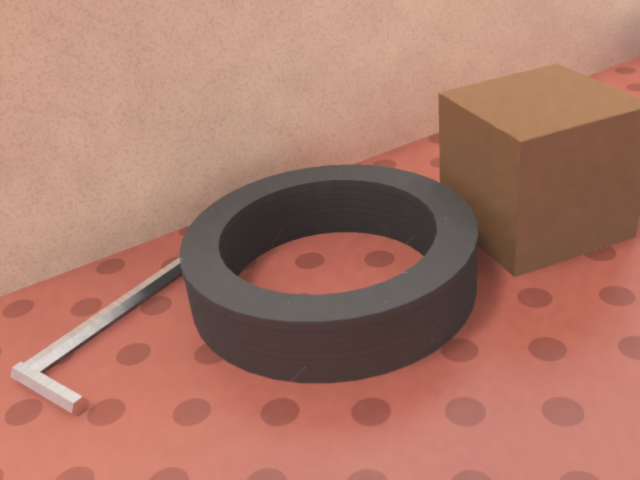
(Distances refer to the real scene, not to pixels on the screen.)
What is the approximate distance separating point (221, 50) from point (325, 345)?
0.137 metres

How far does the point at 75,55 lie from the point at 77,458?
0.141 m

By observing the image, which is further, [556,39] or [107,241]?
[556,39]

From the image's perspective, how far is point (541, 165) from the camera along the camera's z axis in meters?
0.246

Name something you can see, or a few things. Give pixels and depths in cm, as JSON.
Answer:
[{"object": "block", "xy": [543, 164], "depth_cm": 24.6}]

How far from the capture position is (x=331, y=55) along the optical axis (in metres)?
0.326

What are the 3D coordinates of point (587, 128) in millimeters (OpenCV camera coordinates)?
(88, -37, 246)

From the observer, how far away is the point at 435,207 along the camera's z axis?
0.872 ft

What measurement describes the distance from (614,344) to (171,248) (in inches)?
6.79

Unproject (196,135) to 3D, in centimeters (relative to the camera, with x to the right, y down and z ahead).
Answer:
(-5.1, -4.3, 30.6)

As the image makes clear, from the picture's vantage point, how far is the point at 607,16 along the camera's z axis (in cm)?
41.3

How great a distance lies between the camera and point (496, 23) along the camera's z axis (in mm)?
371

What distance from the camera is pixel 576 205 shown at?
10.25 inches

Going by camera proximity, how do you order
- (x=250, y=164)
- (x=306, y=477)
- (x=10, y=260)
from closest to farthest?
(x=306, y=477)
(x=10, y=260)
(x=250, y=164)

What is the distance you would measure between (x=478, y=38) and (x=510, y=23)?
0.071 feet

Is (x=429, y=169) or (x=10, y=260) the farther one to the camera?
(x=429, y=169)

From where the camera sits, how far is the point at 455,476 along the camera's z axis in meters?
0.194

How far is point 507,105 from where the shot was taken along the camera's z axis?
0.865ft
